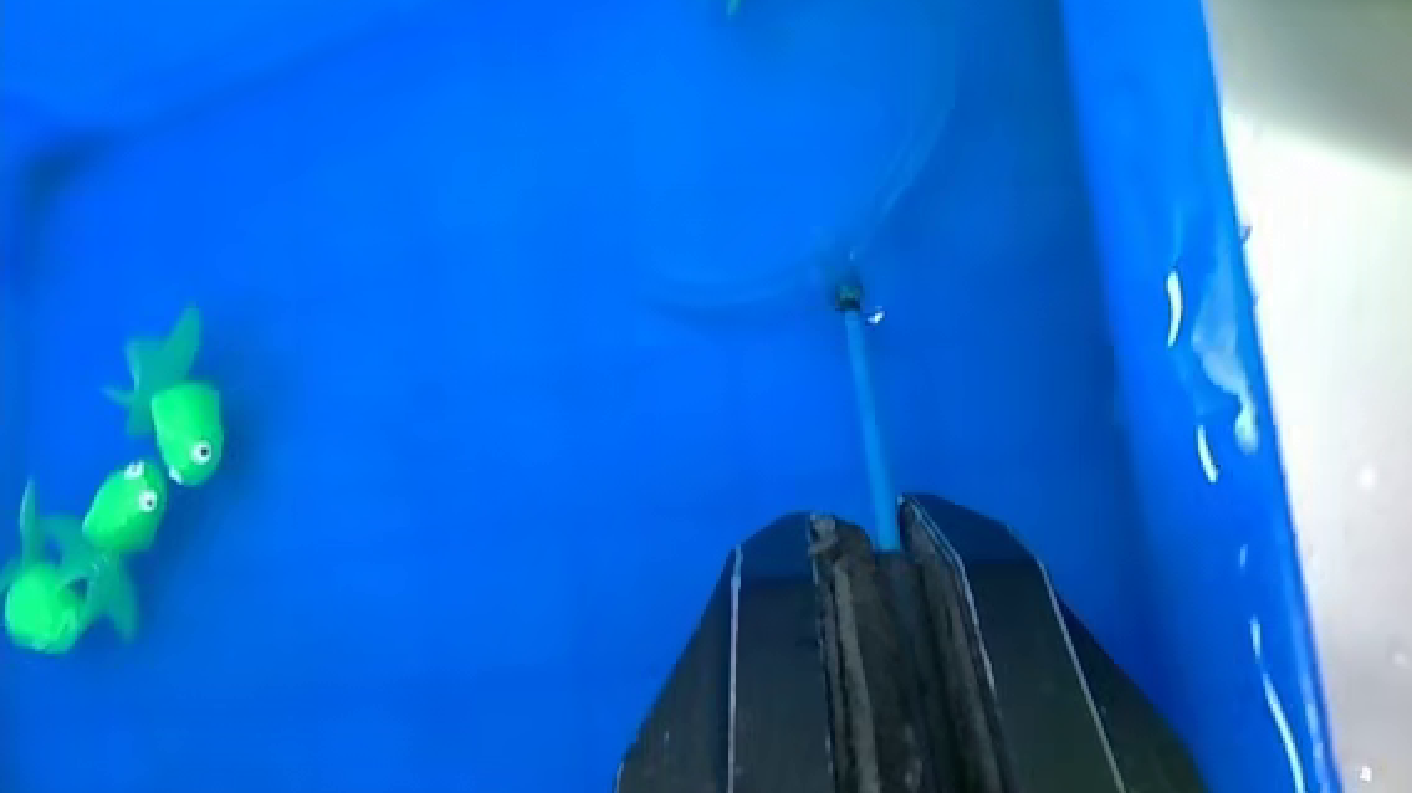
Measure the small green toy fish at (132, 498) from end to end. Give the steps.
Physical size ≈ 1.9 cm
Endpoints: (109, 550), (148, 464)
Size in pixels = √((148 − 109)² + (550 − 464)²) = 94 px
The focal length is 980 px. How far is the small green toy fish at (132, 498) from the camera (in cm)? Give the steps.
Depth = focal length × physical size ÷ size in pixels = 980 × 1.9 ÷ 94 = 19.8 cm
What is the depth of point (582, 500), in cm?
16.3
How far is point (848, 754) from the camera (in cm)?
6.2
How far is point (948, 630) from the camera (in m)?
0.070
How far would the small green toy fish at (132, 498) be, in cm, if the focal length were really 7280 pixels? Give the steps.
Depth = focal length × physical size ÷ size in pixels = 7280 × 1.9 ÷ 94 = 147.1 cm
